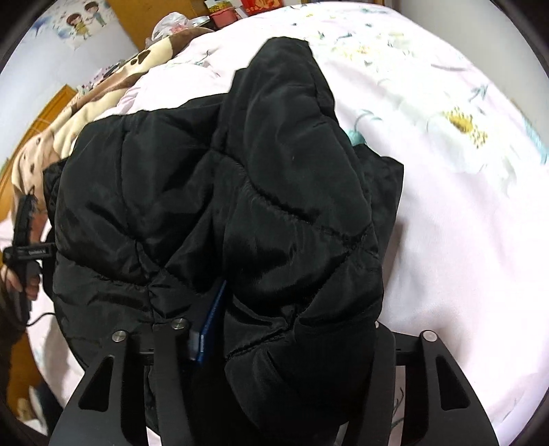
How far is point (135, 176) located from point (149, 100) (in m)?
0.421

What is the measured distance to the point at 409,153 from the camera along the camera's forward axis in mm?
130

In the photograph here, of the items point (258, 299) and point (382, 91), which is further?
point (382, 91)

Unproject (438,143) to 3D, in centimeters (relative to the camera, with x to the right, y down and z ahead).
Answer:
(12.9, -6.8, 11.6)

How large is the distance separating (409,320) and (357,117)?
172 millimetres

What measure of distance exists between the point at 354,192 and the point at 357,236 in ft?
0.050

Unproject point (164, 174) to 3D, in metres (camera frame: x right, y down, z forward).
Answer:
(-0.060, -0.031, 0.102)

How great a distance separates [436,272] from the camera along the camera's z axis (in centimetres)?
10.1

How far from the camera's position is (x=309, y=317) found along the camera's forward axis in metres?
0.063

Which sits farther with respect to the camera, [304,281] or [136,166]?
[136,166]

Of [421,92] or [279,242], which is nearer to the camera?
[279,242]

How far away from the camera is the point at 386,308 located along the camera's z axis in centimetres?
11.5

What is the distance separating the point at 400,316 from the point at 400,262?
35 mm

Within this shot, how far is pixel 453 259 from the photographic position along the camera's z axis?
0.095m

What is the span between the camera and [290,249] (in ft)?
0.243

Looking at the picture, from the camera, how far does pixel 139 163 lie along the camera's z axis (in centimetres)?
10.0

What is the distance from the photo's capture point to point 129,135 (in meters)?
0.102
